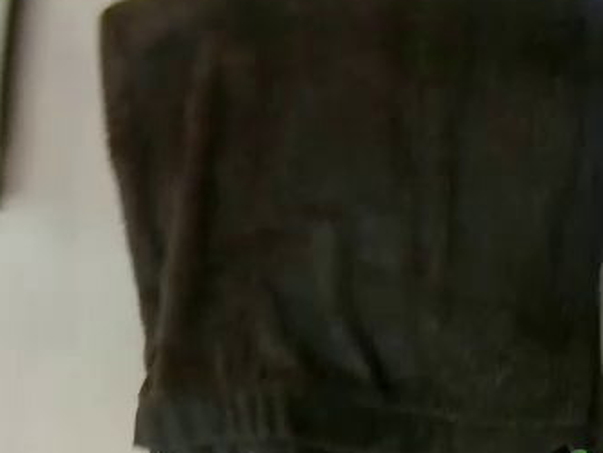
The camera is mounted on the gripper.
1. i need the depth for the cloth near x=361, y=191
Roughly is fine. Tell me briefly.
Looks like 193 millimetres.
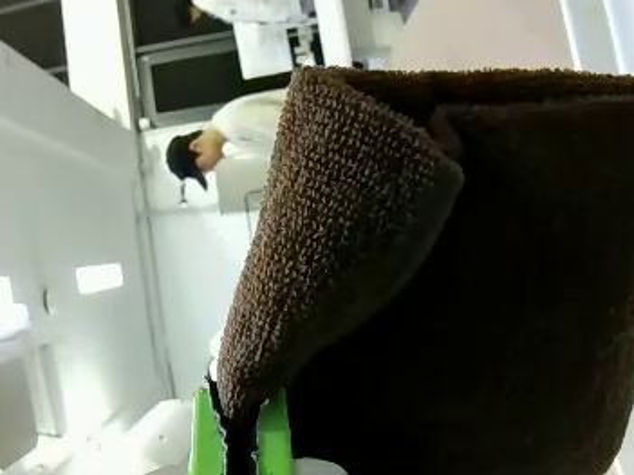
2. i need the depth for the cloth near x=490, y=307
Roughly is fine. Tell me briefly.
Looks like 134 millimetres.
